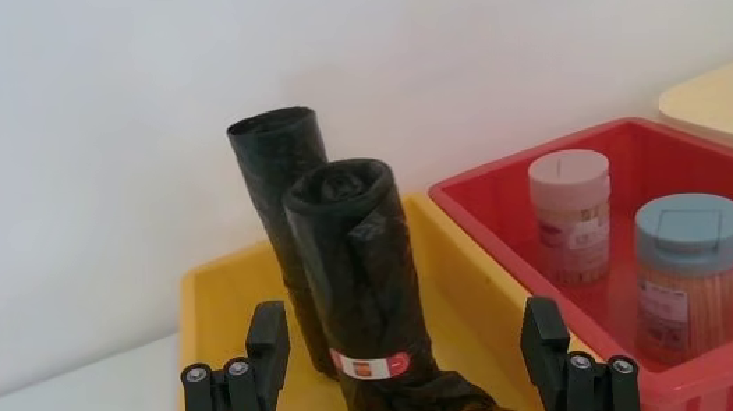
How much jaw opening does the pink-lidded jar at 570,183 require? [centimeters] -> Something like 4.6 cm.
